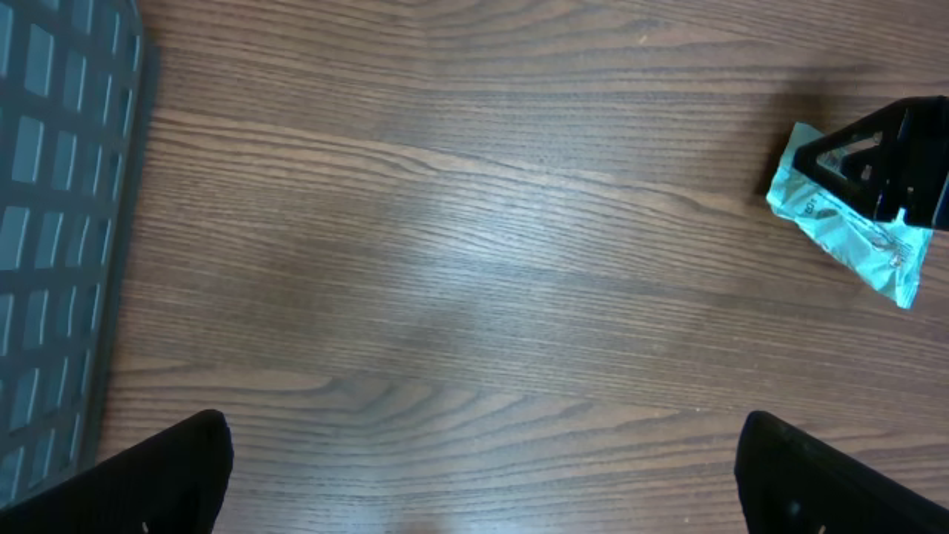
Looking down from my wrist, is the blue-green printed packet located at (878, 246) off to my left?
no
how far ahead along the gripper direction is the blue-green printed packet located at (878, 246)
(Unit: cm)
23.1 cm
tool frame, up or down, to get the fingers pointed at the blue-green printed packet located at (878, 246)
down
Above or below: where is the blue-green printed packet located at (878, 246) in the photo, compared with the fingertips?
above
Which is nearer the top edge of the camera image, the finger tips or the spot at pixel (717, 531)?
the finger tips
